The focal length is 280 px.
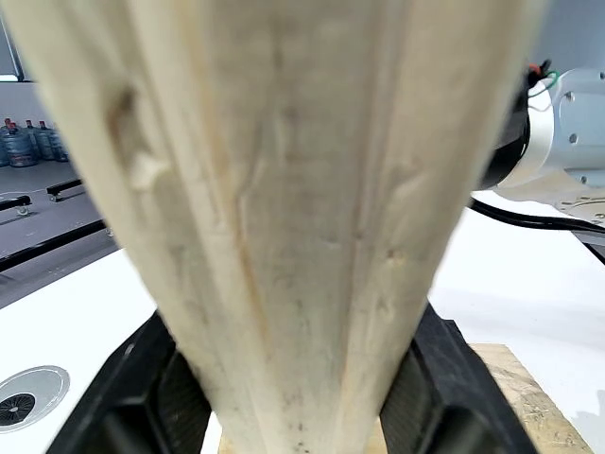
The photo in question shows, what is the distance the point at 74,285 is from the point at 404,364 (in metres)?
0.365

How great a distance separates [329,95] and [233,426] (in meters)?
0.075

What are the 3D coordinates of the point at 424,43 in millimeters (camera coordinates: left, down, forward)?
(-15, -25, 35)

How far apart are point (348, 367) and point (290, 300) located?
20mm

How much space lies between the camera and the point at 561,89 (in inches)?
6.13

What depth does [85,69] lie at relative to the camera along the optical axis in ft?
0.114

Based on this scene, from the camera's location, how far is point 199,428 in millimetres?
67

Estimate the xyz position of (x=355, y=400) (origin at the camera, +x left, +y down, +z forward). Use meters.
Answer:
(-0.012, 0.034, 0.065)

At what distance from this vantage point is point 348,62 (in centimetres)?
3.6

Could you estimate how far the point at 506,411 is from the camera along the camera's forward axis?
51 mm

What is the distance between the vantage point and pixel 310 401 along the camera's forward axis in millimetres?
65

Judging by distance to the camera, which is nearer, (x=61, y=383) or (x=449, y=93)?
(x=449, y=93)

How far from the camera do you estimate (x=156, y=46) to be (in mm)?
35

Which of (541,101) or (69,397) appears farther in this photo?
(69,397)

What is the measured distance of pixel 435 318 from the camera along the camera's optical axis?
66 mm

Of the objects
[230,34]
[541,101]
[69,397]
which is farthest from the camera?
[69,397]

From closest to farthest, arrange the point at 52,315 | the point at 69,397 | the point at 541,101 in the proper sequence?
the point at 541,101, the point at 69,397, the point at 52,315

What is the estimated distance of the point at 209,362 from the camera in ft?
0.200

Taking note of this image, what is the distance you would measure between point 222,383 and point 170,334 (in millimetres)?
16

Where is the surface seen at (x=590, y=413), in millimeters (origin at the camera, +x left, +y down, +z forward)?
(-235, 135, 228)

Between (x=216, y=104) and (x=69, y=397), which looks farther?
(x=69, y=397)

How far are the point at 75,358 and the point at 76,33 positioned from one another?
280mm

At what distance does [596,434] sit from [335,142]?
321mm
